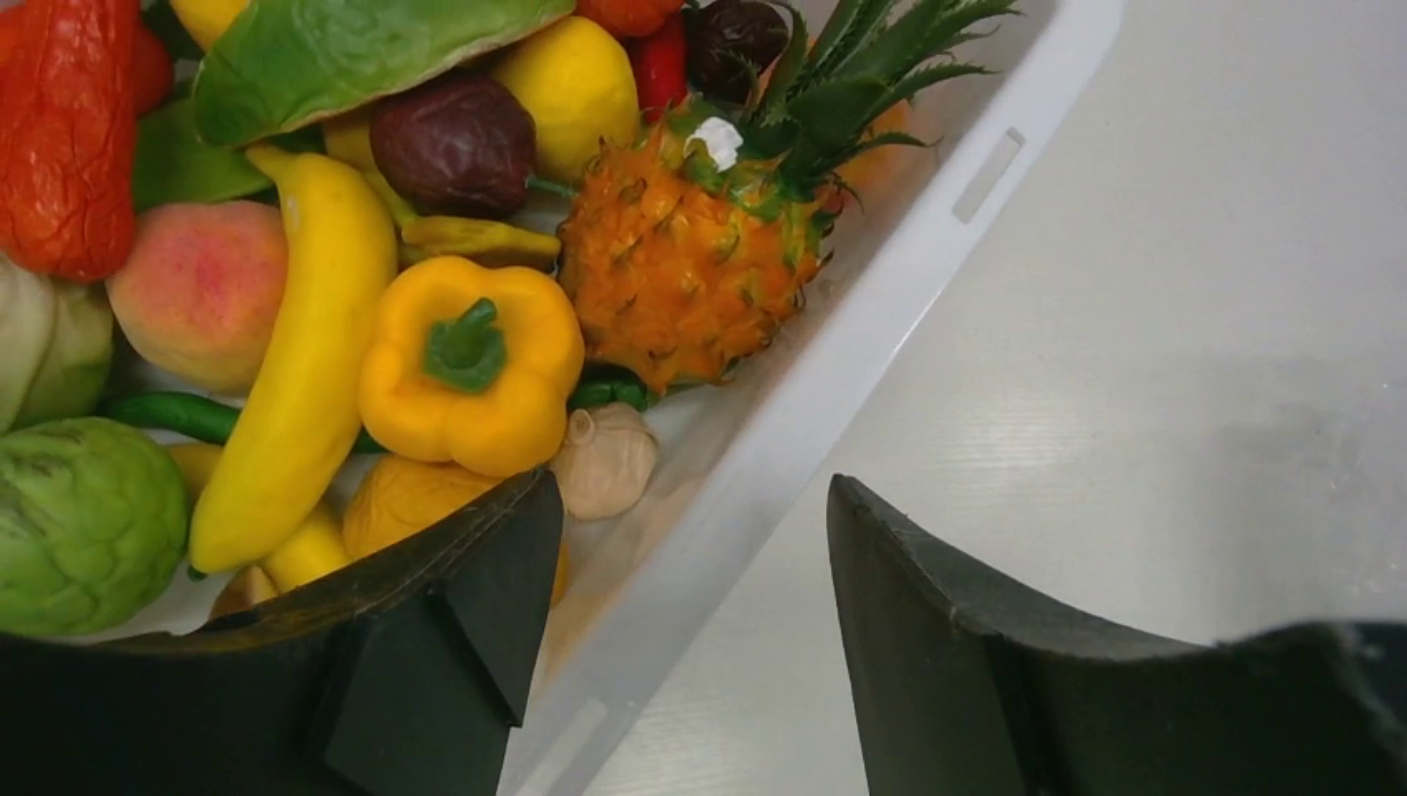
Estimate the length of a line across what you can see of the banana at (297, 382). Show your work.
Actual size ≈ 14.5 cm
Edges: (259, 561), (345, 164)
Apparent size = √((345 − 259)² + (561 − 164)²) = 406 px
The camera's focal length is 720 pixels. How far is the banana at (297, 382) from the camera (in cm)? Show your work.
Distance = focal length × actual size ÷ apparent size = 720 × 14.5 ÷ 406 = 25.7 cm
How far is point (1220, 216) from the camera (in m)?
0.413
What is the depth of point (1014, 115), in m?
0.227
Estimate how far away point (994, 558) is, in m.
0.359
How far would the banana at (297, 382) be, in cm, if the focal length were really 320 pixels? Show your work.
Distance = focal length × actual size ÷ apparent size = 320 × 14.5 ÷ 406 = 11.4 cm
